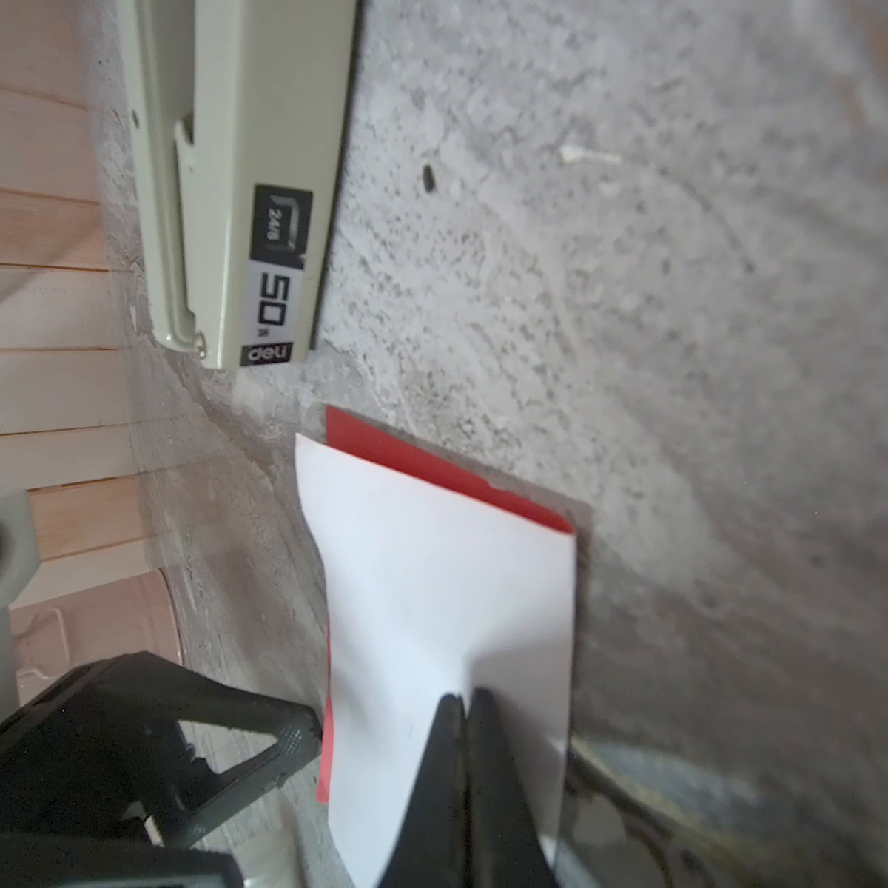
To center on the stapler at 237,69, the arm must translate left.
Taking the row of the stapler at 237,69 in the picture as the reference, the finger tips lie below it.
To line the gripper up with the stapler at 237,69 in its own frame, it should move 3.8 centimeters left and 10.2 centimeters up.
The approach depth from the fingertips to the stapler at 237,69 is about 4.5 centimeters.
